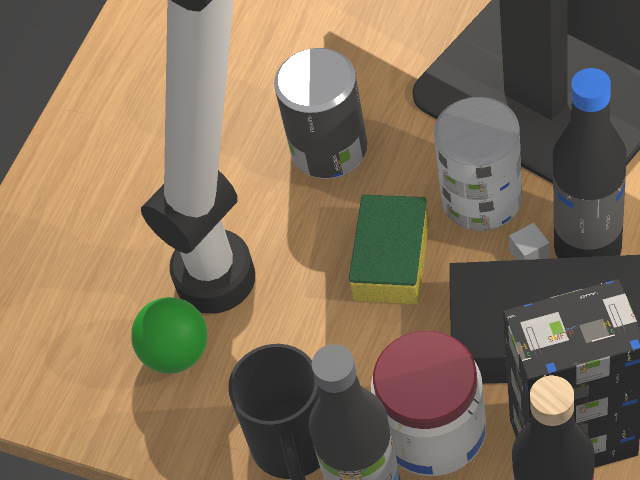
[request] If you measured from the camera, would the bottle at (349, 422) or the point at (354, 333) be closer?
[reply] bottle at (349, 422)
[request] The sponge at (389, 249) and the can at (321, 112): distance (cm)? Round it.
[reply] 14
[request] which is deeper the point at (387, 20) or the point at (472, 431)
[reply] point at (387, 20)
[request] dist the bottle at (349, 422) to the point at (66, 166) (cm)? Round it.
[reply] 51
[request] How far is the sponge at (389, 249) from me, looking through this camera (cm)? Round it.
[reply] 139
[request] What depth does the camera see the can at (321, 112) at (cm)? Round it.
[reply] 140
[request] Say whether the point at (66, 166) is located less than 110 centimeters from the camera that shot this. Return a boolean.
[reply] False
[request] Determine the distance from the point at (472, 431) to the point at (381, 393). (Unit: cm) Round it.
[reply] 8
